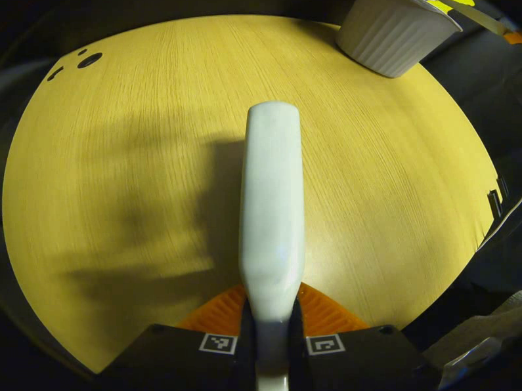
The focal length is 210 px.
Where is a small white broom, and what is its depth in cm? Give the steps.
Location: (272, 197)
Edge pixels: (239, 261), (304, 261)
Size in the image = 304 - 239 = 65 px
True size ~ 3.4 cm
Depth = focal length * true size / size in the image = 210 * 3.4 / 65 = 11.0 cm
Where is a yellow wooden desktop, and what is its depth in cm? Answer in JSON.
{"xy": [112, 145], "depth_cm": 17.6}
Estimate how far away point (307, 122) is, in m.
0.24
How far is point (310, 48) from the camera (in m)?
0.30
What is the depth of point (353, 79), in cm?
29.2
